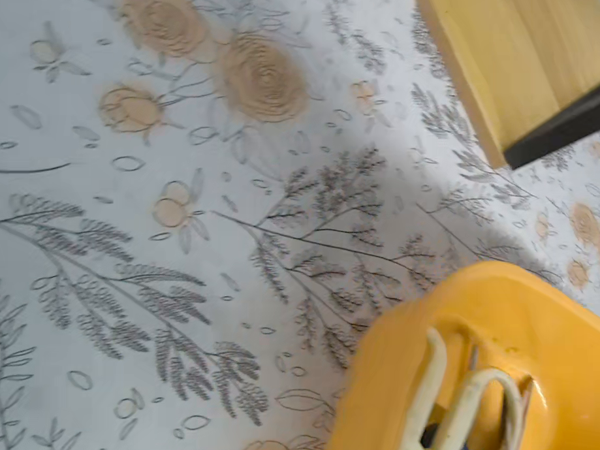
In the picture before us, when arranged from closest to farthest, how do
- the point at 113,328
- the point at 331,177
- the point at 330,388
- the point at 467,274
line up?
the point at 467,274 → the point at 113,328 → the point at 330,388 → the point at 331,177

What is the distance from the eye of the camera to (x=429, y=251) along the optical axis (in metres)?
0.230

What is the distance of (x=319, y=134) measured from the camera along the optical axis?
21.9 centimetres

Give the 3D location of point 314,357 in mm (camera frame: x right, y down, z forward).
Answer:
(8, 55, 195)

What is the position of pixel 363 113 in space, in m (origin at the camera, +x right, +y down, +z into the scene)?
(0.035, -0.054, 0.231)

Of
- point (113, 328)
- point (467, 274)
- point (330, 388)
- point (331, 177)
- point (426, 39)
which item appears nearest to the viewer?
point (467, 274)

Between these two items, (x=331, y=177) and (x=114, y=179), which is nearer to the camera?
(x=114, y=179)

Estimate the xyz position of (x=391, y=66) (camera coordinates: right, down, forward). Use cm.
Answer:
(5.2, -8.1, 24.4)

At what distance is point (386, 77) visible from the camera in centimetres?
24.2

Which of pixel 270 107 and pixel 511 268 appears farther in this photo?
pixel 270 107

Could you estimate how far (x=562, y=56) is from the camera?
29.2 centimetres

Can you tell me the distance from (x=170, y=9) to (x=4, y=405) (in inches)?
5.79

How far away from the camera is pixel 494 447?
209 mm

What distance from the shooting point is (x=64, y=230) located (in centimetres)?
17.5

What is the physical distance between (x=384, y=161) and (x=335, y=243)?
5.2cm

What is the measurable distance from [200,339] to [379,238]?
0.092 m

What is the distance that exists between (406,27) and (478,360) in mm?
181

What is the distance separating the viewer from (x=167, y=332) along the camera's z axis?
7.03 inches

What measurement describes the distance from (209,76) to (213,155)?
3.3 centimetres

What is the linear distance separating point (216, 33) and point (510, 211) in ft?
0.605

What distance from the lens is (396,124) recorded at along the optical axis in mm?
238

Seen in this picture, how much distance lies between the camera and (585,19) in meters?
0.314

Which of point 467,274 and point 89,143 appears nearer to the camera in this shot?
point 467,274
